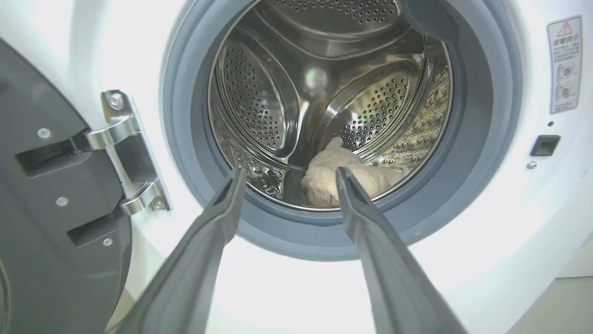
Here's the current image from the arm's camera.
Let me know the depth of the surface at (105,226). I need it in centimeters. Approximately 21.5 centimeters
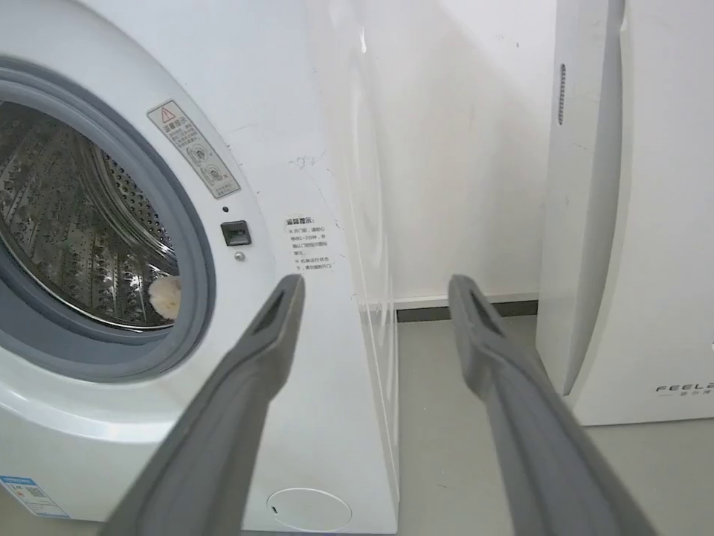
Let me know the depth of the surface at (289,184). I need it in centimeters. Approximately 27.8 centimeters
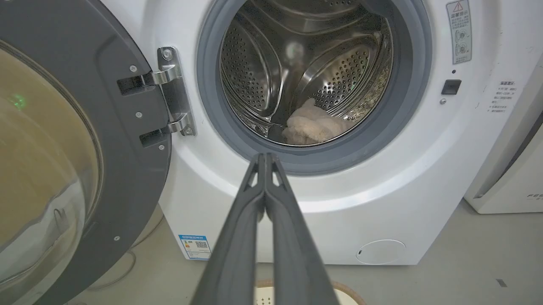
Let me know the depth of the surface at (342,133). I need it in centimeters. Approximately 44.4 centimeters
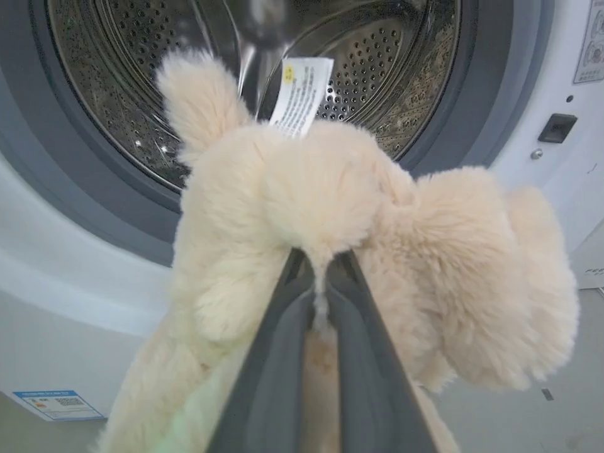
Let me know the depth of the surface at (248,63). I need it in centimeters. Approximately 53.1 centimeters
